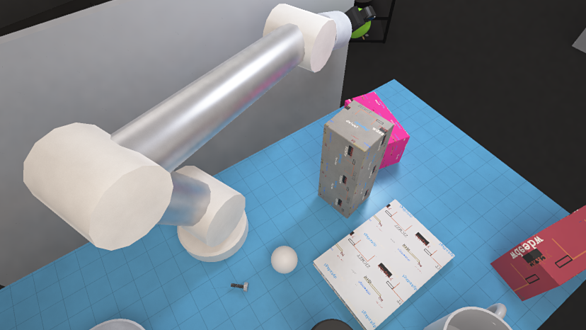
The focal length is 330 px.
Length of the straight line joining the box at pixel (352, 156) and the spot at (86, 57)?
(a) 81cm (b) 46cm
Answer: (b)
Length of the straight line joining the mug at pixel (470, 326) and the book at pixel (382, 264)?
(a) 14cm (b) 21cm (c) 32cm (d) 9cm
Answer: (a)
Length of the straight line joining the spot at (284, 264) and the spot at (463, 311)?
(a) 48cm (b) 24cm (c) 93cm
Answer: (b)
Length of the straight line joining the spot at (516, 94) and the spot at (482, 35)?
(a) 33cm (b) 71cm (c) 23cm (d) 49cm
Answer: (d)
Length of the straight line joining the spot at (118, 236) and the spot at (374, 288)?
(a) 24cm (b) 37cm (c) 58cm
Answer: (b)
